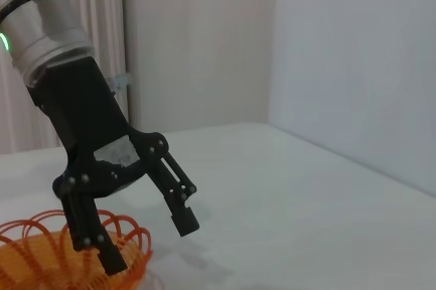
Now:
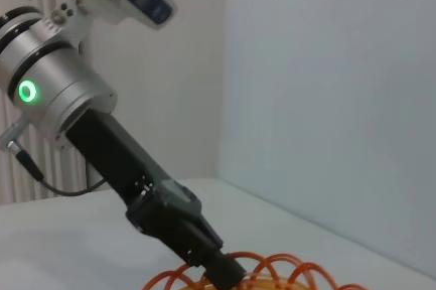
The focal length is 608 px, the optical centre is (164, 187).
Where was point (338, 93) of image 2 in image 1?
[399, 27]
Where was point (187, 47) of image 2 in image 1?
out of view
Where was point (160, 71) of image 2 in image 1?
[205, 14]
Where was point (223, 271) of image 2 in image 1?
moved
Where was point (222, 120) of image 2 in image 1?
[271, 61]
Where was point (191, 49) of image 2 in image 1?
out of view
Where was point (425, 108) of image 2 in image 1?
out of view
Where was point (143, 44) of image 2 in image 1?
out of view
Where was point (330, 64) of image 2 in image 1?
out of view
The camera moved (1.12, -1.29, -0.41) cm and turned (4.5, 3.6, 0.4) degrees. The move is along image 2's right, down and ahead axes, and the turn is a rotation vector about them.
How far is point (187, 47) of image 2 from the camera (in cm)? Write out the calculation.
In image 1: out of view, so can't triangulate
Depth by eye: about 124.6 cm
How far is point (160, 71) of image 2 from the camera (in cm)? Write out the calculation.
In image 1: (205, 14)
Lens distortion: small
Without the rotation = (205, 14) rotated by (-4.5, -3.6, -0.4) degrees = (165, 65)
Shift in y = 65 - 71 = -6 px, too small to triangulate
Depth by eye: about 137.6 cm
